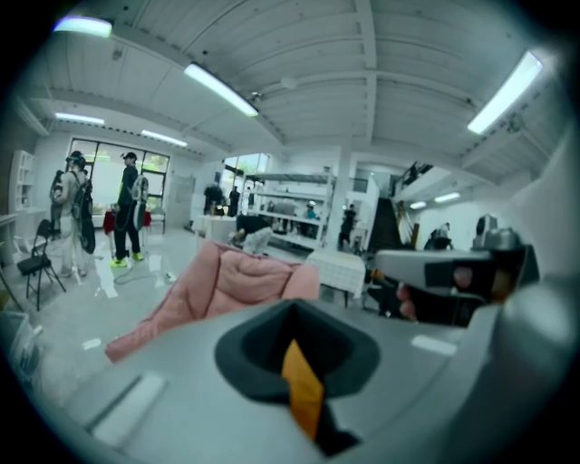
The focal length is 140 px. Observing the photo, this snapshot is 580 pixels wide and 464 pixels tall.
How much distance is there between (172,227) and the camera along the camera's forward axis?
3549 mm

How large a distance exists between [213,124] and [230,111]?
30.37 inches

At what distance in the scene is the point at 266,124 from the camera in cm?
223.8

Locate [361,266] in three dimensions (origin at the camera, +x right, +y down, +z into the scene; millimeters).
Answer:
(744, 369, 1344)

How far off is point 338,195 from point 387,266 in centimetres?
262.6

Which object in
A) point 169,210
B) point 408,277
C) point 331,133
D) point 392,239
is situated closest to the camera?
point 408,277

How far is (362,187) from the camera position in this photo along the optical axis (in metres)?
4.714

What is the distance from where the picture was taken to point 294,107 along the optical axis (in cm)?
177.0

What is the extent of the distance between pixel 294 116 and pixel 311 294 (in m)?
2.777

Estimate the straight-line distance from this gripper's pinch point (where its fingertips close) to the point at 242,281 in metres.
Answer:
0.565

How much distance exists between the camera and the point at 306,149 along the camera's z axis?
2.820 meters

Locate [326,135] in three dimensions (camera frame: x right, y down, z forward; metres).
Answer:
(0.736, -2.034, 2.457)

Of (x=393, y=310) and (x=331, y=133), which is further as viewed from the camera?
(x=331, y=133)

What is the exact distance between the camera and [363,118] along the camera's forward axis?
1663 mm

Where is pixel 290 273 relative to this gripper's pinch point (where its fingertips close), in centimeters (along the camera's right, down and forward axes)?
(-1.3, 13.4, 50.1)

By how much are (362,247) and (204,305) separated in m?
4.457

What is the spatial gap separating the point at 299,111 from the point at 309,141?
80.7cm

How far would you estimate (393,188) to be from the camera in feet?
15.910

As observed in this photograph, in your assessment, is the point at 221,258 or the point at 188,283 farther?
the point at 221,258

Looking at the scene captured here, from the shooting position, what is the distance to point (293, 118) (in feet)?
6.778

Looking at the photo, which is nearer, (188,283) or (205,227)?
(188,283)

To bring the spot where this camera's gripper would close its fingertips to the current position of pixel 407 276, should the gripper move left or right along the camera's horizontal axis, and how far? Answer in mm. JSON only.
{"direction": "right", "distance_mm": 85}

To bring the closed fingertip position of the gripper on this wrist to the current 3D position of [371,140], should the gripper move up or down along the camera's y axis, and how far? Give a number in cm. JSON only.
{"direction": "up", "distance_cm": 171.5}

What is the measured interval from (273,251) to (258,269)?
7.288 ft

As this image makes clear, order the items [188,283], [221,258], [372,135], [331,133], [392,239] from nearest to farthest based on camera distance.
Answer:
[188,283] → [221,258] → [372,135] → [331,133] → [392,239]

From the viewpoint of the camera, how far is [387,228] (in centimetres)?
449.2

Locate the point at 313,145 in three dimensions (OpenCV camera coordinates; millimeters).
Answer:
(460, -1860, 2604)
